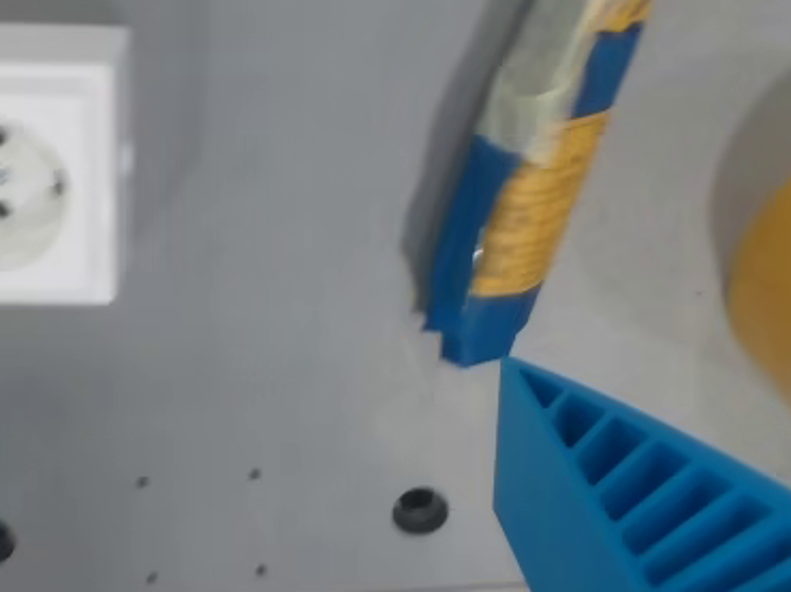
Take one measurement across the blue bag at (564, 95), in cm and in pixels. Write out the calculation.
True span: about 3.0 cm
Endpoints: (501, 65), (605, 115)
Span in the image = sqrt((605 - 501)^2 + (115 - 65)^2) = 115 px
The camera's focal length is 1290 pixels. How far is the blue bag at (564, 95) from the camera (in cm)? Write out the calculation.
Depth = focal length * true span / span in the image = 1290 * 3.0 / 115 = 33.7 cm
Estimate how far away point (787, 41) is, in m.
0.354
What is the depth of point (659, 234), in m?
0.377
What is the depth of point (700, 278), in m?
0.384
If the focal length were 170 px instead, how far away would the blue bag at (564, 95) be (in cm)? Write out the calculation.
Depth = focal length * true span / span in the image = 170 * 3.0 / 115 = 4.4 cm
